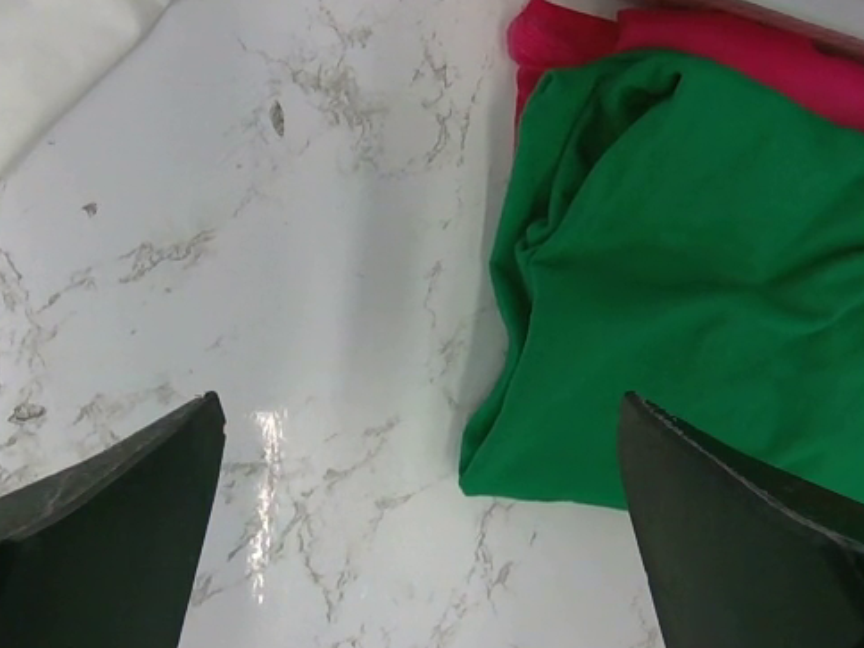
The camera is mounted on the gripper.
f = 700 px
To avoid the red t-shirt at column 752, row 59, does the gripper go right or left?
Left.
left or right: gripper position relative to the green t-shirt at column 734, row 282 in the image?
Left.
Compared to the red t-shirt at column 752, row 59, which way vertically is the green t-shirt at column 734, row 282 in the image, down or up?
Down.
